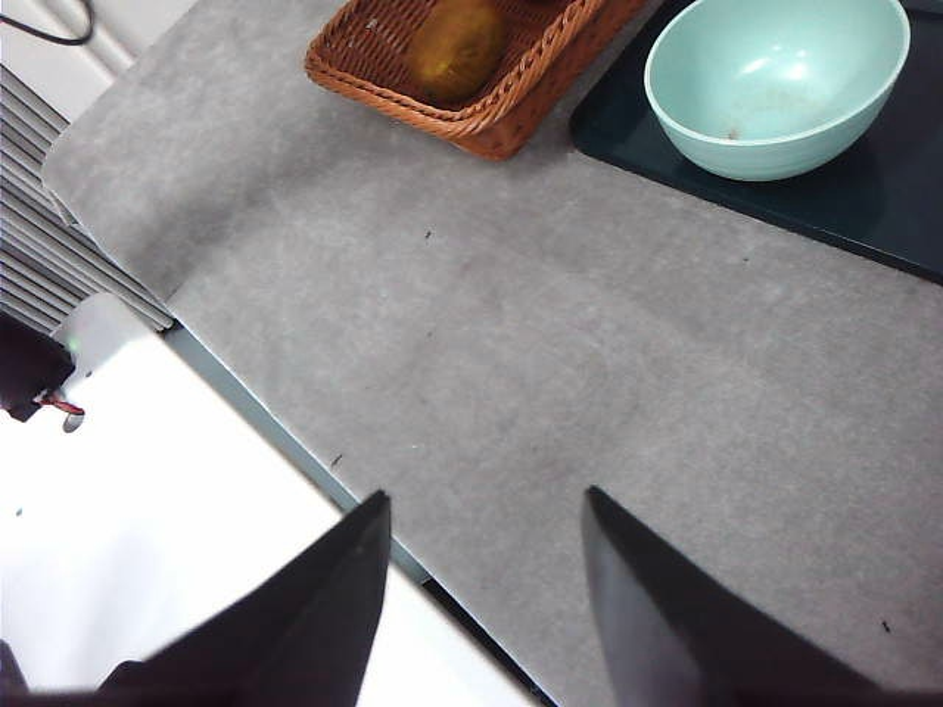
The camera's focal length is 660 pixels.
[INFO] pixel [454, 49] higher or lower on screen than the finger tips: higher
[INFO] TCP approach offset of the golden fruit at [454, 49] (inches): 14.7
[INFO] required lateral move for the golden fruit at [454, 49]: left
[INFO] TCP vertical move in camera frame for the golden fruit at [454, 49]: up
